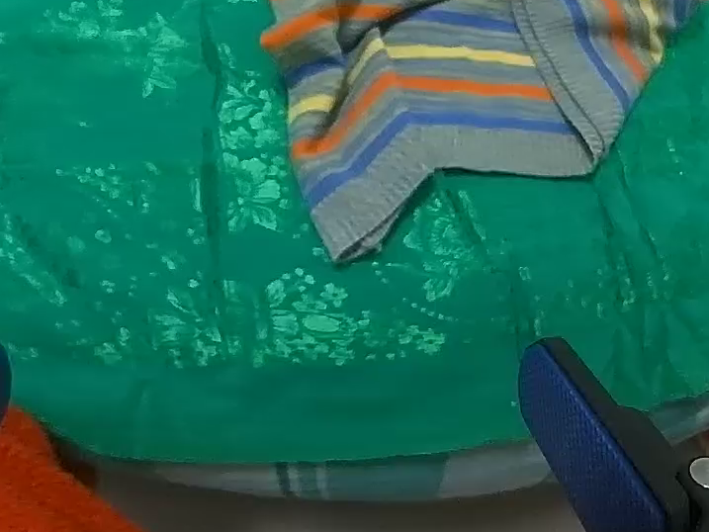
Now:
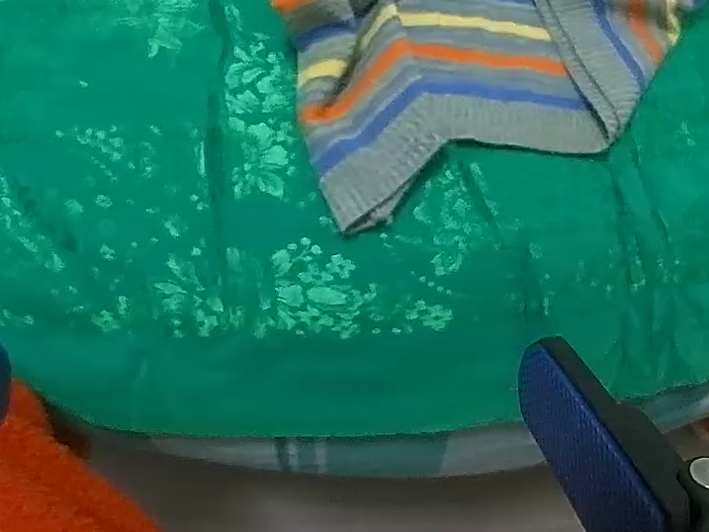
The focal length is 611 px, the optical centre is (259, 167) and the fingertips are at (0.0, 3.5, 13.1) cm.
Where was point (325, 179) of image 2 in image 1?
[317, 210]
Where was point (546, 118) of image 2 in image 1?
[532, 143]
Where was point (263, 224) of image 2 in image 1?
[258, 256]
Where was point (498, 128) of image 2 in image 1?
[486, 155]
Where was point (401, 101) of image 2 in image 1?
[389, 132]
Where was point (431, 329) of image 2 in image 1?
[424, 353]
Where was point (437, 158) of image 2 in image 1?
[425, 187]
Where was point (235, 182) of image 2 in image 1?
[230, 216]
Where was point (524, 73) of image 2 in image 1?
[510, 100]
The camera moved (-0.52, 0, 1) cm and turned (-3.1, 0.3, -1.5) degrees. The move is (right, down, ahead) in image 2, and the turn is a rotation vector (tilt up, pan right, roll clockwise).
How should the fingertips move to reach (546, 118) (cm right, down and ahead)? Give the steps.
Same point in image 1: (532, 143)
Lens distortion: too large to triangulate
Depth by eye: about 29.7 cm
Right of the camera: about 15.2 cm
Down from the camera: about -2.6 cm
From the fingertips = (right, down, depth) - fingertips = (15.2, -2.6, 29.7) - (0.0, 3.5, 13.1) = (15.2, -6.1, 16.6) cm
Is that point where the fingertips would close? no
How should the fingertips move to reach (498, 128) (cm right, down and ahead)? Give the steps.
Same point in image 1: (486, 155)
Lens distortion: too large to triangulate
Depth by eye: about 29.8 cm
Right of the camera: about 12.4 cm
Down from the camera: about -2.0 cm
From the fingertips = (right, down, depth) - fingertips = (12.4, -2.0, 29.8) - (0.0, 3.5, 13.1) = (12.4, -5.5, 16.7) cm
Is that point where the fingertips would close? no
